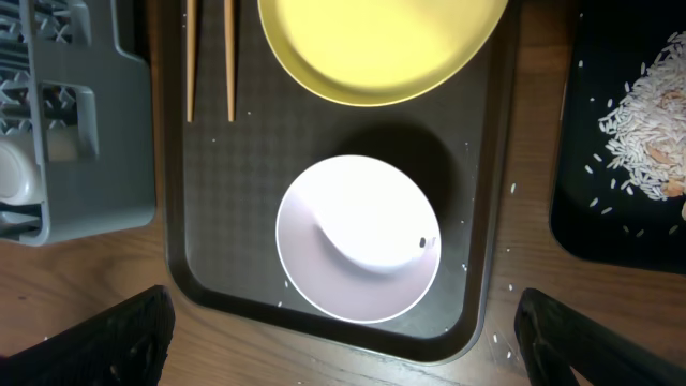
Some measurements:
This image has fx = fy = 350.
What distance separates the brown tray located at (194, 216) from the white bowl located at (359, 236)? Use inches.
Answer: The brown tray located at (194, 216) and the white bowl located at (359, 236) sit about 6.8 inches from each other.
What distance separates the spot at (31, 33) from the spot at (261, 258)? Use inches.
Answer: The spot at (31, 33) and the spot at (261, 258) sit about 9.7 inches from each other.
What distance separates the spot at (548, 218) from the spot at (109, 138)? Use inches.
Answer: The spot at (548, 218) and the spot at (109, 138) sit about 14.6 inches from each other.
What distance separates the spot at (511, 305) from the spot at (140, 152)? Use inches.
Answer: The spot at (511, 305) and the spot at (140, 152) sit about 14.2 inches from each other.
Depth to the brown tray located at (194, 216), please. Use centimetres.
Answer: Along the camera's viewing axis, the brown tray located at (194, 216) is 34.8 centimetres out.
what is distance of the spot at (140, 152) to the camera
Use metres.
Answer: From the lens, the spot at (140, 152) is about 0.345 metres away.
